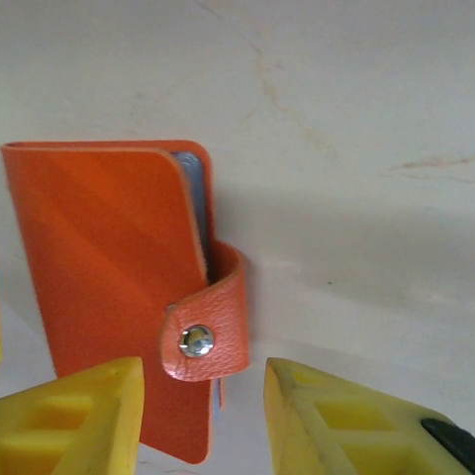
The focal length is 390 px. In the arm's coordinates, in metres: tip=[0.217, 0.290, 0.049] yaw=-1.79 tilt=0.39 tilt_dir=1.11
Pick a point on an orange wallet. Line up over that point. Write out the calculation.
Orange wallet: pixel (120, 269)
Going straight down, the gripper lands at: (224, 341)
Gap right in the picture ≈ -0.036 m
Gap up in the picture ≈ 0.013 m
Picture right, in the arm's axes = (cos(yaw), sin(yaw)) = (cos(-1.79), sin(-1.79)) = (-0.217, -0.976)
Picture up, in the arm's axes = (-sin(yaw), cos(yaw)) = (0.976, -0.217)
Move = gap right × picture right + gap up × picture up = -0.036 × (-0.217, -0.976) + 0.013 × (0.976, -0.217) = (0.020, 0.032) m
Goal = tip + move = (0.217, 0.290) + (0.020, 0.032) = (0.237, 0.322) m
Distance to move = √(0.020² + 0.032²) = 0.038 m
Lined up to begin with (within 0.02 m)? 0.038 ≥ 0.02, so no
